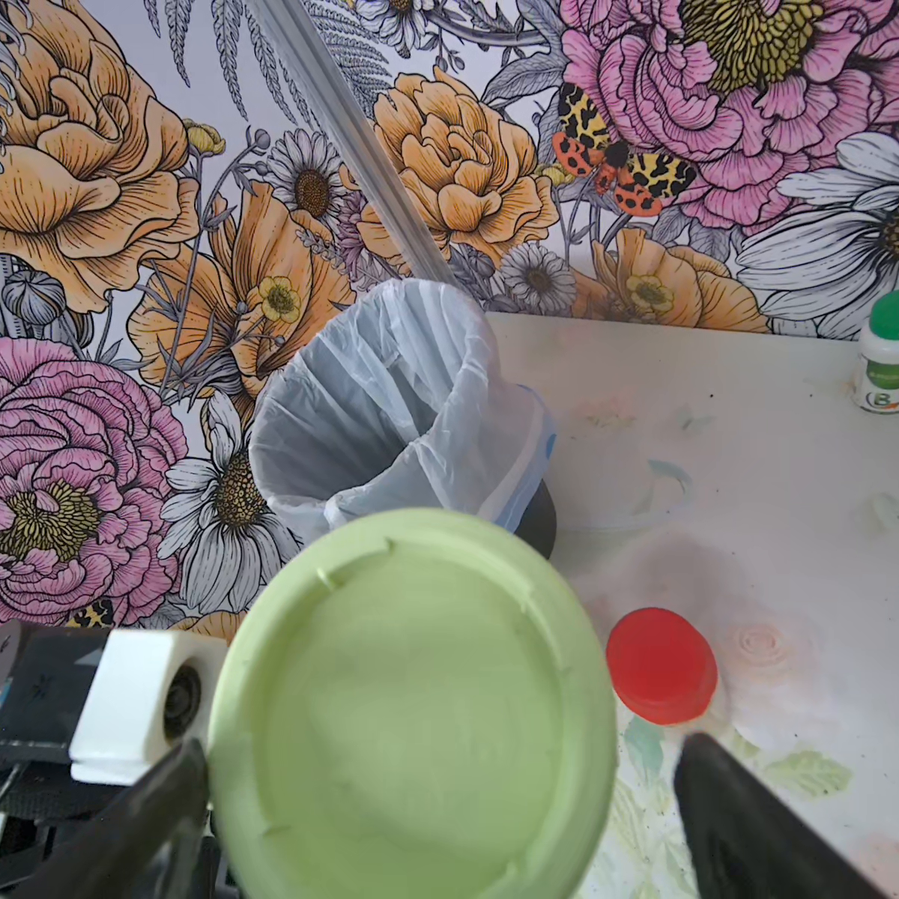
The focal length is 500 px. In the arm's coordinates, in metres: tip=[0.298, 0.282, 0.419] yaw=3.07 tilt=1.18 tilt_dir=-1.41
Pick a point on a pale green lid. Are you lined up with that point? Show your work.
Pale green lid: pixel (413, 700)
Going straight down, the gripper lands at: (444, 757)
Gap right in the picture ≈ -0.003 m
Gap up in the picture ≈ 0.008 m
Picture right, in the arm's axes = (cos(yaw), sin(yaw)) = (cos(3.07), sin(3.07)) = (-0.997, 0.072)
Picture up, in the arm's axes = (-sin(yaw), cos(yaw)) = (-0.072, -0.997)
Move = gap right × picture right + gap up × picture up = -0.003 × (-0.997, 0.072) + 0.008 × (-0.072, -0.997) = (0.002, -0.008) m
Goal = tip + move = (0.298, 0.282) + (0.002, -0.008) = (0.300, 0.274) m
Distance to move = √(0.002² + (-0.008)²) = 0.008 m
Lined up (within 0.02 m)? 0.008 < 0.02, so yes
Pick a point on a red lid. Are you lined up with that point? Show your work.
Red lid: pixel (661, 666)
Going straight down, the gripper lands at: (444, 757)
Gap right in the picture ≈ 0.011 m
Gap up in the picture ≈ 0.092 m
Picture right, in the arm's axes = (cos(yaw), sin(yaw)) = (cos(3.07), sin(3.07)) = (-0.997, 0.072)
Picture up, in the arm's axes = (-sin(yaw), cos(yaw)) = (-0.072, -0.997)
Move = gap right × picture right + gap up × picture up = 0.011 × (-0.997, 0.072) + 0.092 × (-0.072, -0.997) = (-0.018, -0.091) m
Goal = tip + move = (0.298, 0.282) + (-0.018, -0.091) = (0.280, 0.191) m
Distance to move = √((-0.018)² + (-0.091)²) = 0.093 m
Lined up (within 0.02 m)? 0.093 ≥ 0.02, so no
